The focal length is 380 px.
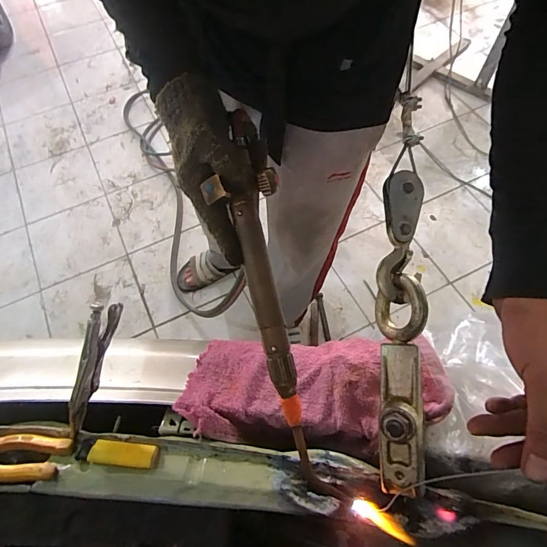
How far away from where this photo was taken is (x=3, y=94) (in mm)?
2023

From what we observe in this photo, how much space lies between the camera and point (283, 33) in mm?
404

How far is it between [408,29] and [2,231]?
5.481ft

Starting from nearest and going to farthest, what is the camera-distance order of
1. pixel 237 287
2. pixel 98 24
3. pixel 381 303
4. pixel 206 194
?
pixel 206 194 < pixel 381 303 < pixel 237 287 < pixel 98 24

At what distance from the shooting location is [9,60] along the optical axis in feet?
7.198

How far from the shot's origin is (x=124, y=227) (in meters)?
1.471

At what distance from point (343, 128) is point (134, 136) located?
4.907 ft

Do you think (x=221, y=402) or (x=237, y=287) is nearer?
(x=221, y=402)

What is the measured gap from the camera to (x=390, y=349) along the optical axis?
38.4cm

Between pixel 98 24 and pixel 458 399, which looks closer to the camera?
pixel 458 399

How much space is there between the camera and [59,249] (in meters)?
1.445

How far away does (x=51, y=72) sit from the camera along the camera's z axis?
6.843ft

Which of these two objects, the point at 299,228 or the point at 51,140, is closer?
the point at 299,228

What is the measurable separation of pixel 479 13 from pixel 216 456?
8.598 feet

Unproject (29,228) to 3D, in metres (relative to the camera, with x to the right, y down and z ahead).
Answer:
(-0.966, -0.177, 1.514)

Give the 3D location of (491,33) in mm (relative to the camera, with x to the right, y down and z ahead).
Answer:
(1148, -1264, 2020)

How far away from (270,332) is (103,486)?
0.775 ft

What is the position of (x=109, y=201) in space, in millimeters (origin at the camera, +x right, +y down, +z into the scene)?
(-665, -291, 1549)

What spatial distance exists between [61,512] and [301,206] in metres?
0.516

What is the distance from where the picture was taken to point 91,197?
157.2cm

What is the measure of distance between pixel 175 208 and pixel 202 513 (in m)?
1.207

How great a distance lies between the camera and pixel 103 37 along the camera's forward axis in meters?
2.115

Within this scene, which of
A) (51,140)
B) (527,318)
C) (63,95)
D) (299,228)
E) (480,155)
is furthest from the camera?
(63,95)
